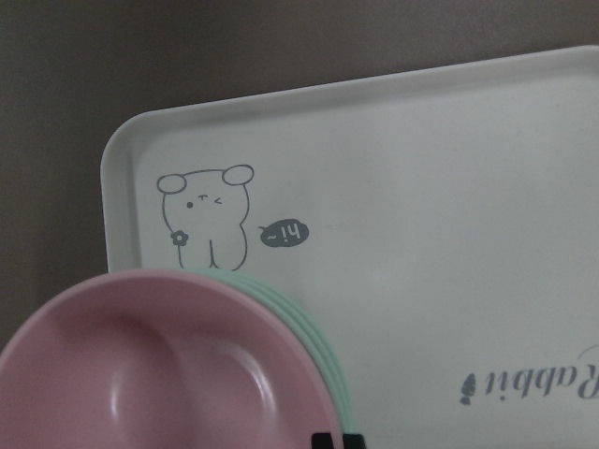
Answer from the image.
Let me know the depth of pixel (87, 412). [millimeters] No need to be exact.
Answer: 195 mm
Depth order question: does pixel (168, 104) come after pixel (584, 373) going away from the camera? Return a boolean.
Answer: true
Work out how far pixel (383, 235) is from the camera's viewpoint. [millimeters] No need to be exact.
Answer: 244 mm
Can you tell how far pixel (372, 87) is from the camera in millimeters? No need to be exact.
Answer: 246 mm
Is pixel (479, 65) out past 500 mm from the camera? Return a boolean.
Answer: false
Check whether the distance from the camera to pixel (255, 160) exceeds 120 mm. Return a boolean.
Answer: true
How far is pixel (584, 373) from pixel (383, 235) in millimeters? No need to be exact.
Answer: 128 mm
